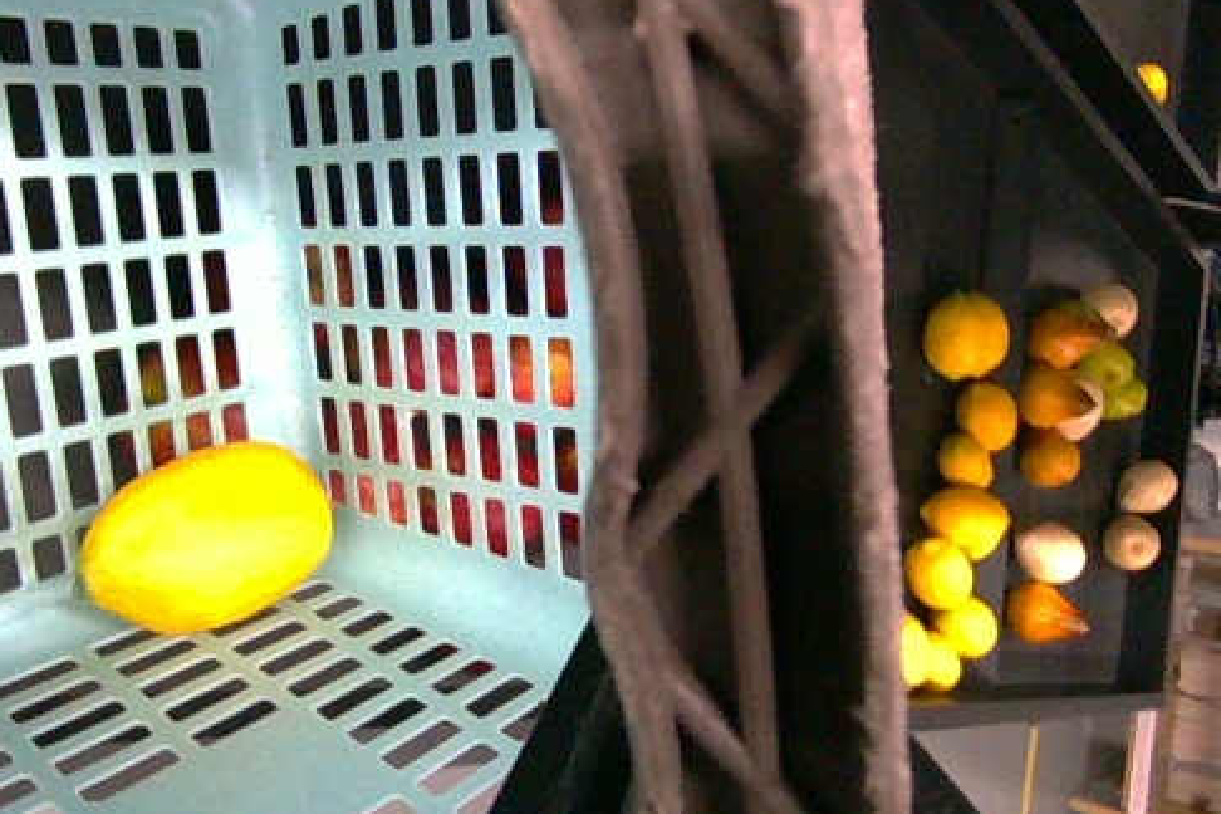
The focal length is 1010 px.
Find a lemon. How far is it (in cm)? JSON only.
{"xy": [207, 536], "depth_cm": 31.3}
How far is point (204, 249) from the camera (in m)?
0.328
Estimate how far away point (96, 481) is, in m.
0.315
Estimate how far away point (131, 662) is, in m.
0.296
